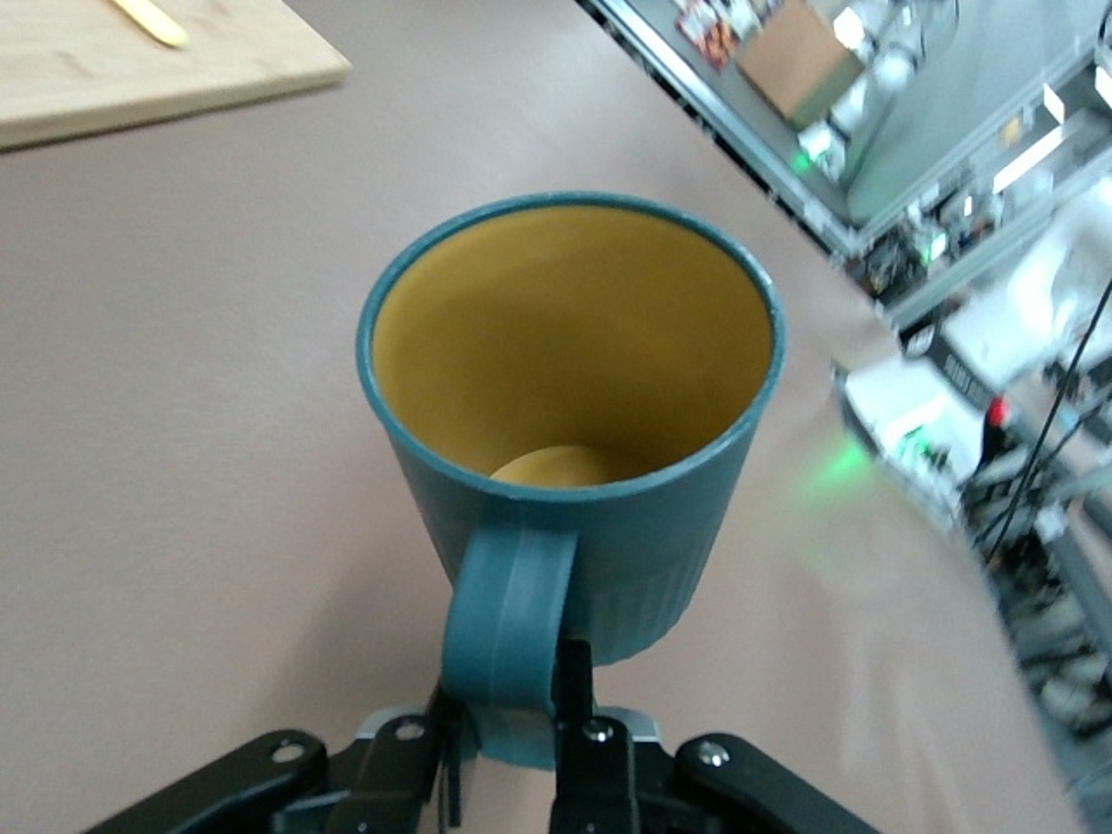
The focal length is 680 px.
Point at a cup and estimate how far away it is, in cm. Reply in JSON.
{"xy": [569, 351], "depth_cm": 17.0}
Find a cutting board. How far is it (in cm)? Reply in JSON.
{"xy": [82, 70], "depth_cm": 33.8}
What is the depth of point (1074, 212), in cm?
73.6
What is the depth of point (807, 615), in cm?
50.1
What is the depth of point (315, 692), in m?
0.245
